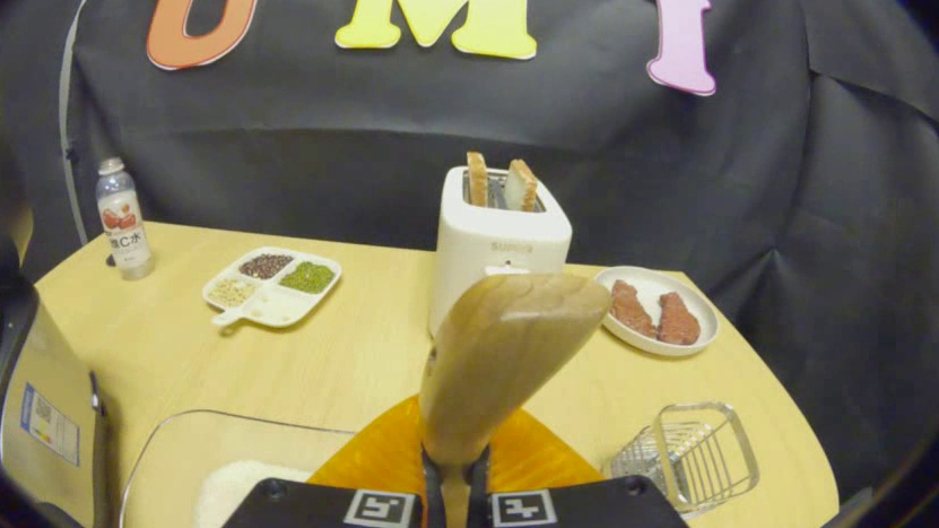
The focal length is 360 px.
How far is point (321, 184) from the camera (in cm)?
59.7
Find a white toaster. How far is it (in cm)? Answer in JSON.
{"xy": [496, 241], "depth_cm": 29.5}
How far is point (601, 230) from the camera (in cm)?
64.4
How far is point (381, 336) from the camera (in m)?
0.37
